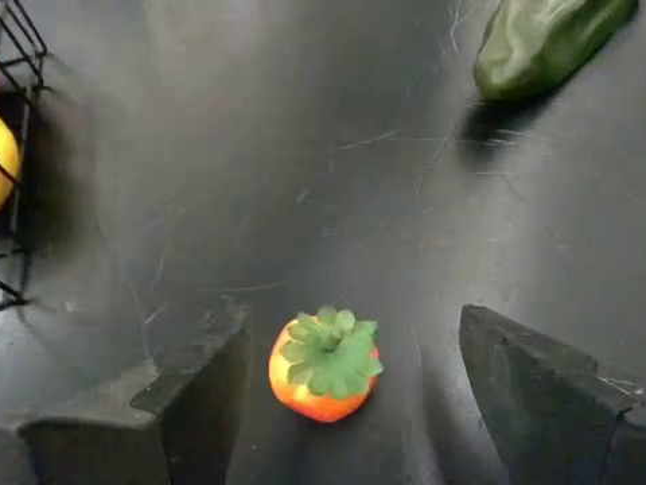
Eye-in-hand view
Point 419,383 further away than point 284,171? Reply YES or NO.
NO.
What depth does the camera see point 296,315 at (millimeters)?
165
Is it more than 130mm from the camera to point 551,99? Reply YES or NO.
YES.
Estimate the distance from the camera to point 615,51. I need it in millimeters.
195
How far back from the lens is point 43,282 (millimeters)?
186
